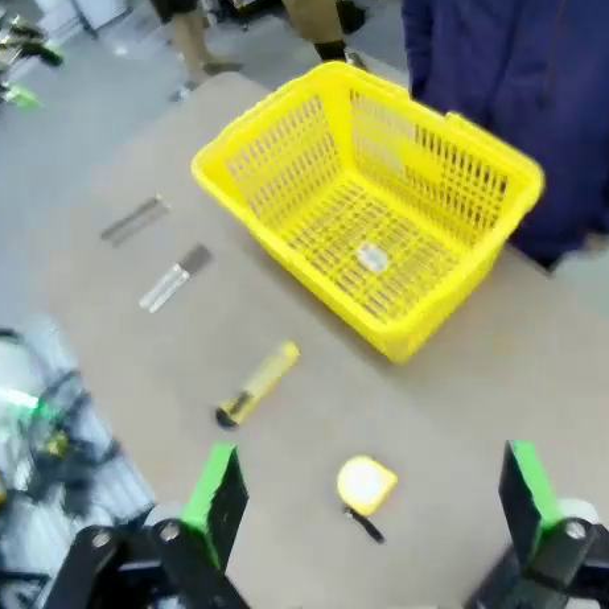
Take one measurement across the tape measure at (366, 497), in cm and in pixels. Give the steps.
Real size ≈ 5.7 cm
Endpoints: (337, 490), (385, 502)
Size in pixels = √((385 − 337)² + (502 − 490)²) = 49 px
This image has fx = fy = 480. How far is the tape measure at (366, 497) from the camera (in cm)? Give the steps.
Distance = focal length × real size ÷ size in pixels = 480 × 5.7 ÷ 49 = 55.8 cm
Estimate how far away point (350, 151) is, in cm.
70.8
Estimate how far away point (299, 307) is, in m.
0.67
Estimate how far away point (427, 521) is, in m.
0.52
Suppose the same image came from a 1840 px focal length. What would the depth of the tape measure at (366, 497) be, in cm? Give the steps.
Distance = focal length × real size ÷ size in pixels = 1840 × 5.7 ÷ 49 = 214.0 cm
